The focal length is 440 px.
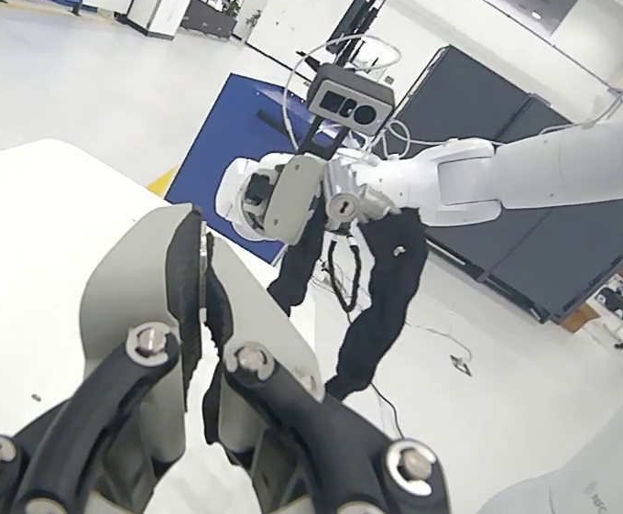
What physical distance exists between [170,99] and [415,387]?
3054 mm

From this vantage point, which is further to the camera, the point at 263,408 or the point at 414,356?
the point at 414,356

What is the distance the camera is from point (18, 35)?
288.0cm

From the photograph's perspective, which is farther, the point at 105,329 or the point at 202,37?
the point at 202,37

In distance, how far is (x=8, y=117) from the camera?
1.881 meters

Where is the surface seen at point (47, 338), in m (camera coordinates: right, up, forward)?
(-0.264, -0.085, 0.399)

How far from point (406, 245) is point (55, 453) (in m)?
0.238

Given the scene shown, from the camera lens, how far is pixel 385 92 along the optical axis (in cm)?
37.1

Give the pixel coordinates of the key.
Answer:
[202, 252]

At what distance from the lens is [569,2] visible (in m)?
6.475

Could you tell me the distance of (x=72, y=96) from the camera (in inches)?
101.09

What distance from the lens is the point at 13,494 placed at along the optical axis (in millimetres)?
62

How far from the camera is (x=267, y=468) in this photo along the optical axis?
8.9 centimetres

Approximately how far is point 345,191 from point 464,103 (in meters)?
3.832

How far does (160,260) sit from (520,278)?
4791mm

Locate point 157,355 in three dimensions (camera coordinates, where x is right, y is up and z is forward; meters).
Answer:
(-0.029, -0.019, 0.082)

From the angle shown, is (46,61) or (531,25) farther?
(531,25)

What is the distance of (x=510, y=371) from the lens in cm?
318.3
